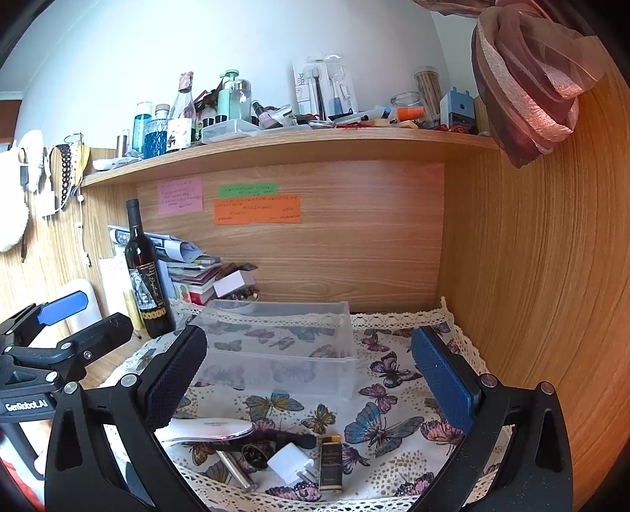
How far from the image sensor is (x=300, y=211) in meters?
0.512

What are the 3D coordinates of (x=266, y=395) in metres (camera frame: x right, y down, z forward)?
(-0.060, 0.188, 0.302)

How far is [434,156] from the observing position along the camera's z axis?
14.60 inches

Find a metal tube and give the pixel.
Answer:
(234, 471)

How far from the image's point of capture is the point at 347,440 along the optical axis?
0.225 m

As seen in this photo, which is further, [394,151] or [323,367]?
[394,151]

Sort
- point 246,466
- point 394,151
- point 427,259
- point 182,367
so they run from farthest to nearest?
point 427,259 > point 394,151 > point 246,466 > point 182,367

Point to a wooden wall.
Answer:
(532, 295)

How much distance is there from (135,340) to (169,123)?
0.440m

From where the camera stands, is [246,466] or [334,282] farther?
[334,282]

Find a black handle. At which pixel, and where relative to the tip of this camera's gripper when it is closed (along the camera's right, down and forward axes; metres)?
(284, 437), offset (-0.029, 0.157, 0.085)

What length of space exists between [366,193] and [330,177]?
8.4 cm

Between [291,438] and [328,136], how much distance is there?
1.151 feet

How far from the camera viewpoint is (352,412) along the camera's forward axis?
26.6 centimetres

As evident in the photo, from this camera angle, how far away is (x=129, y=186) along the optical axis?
0.505 meters

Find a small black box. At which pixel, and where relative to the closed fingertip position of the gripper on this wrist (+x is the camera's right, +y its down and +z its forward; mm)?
(330, 465), offset (20, 173, 54)

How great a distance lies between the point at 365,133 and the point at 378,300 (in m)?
0.387

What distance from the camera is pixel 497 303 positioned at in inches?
10.35

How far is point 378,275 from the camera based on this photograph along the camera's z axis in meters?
0.527

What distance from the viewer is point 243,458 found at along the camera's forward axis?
0.196 metres

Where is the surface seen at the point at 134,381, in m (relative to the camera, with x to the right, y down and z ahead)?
(-0.059, 0.040, 0.059)

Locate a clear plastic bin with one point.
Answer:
(276,347)

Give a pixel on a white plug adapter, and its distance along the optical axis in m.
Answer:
(289, 461), 0.175 m
